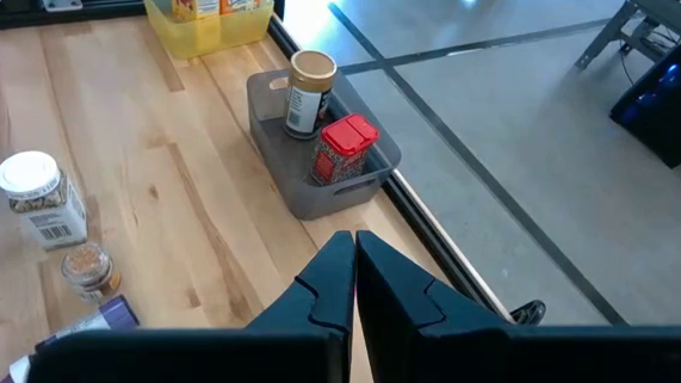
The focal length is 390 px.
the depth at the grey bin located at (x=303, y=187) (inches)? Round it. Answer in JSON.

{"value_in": 17}

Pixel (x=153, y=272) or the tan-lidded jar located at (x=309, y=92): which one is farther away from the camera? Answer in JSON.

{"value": "tan-lidded jar located at (x=309, y=92)"}

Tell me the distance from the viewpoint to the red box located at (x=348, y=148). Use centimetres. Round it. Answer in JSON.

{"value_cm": 45}

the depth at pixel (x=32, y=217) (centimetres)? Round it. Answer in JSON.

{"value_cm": 34}

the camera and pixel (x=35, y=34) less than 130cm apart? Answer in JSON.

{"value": true}

